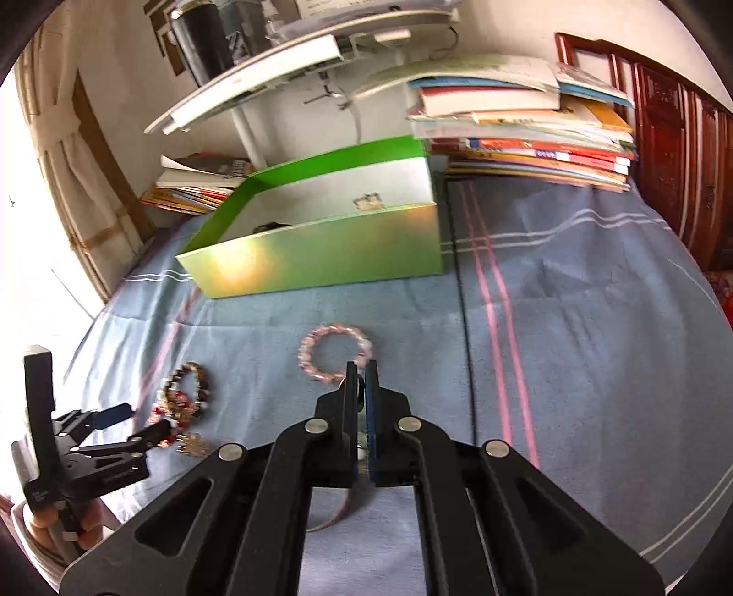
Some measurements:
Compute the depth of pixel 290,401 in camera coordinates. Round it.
0.20 m
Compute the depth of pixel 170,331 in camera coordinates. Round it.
0.30 m
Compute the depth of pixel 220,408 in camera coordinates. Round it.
0.21 m
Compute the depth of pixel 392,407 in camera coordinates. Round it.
0.09 m
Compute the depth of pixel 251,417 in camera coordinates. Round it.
0.19 m
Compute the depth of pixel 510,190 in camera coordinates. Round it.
0.29 m
